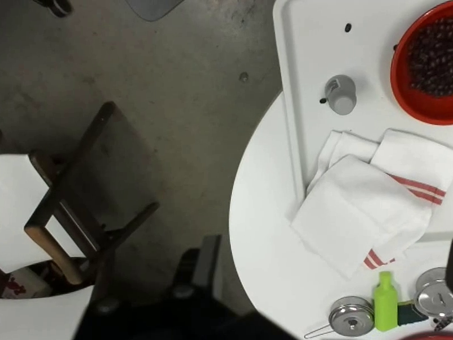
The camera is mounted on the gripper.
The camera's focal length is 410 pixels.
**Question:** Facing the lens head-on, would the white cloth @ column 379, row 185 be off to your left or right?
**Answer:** Left

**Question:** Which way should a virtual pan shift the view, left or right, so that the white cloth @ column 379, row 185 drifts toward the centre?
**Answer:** Right

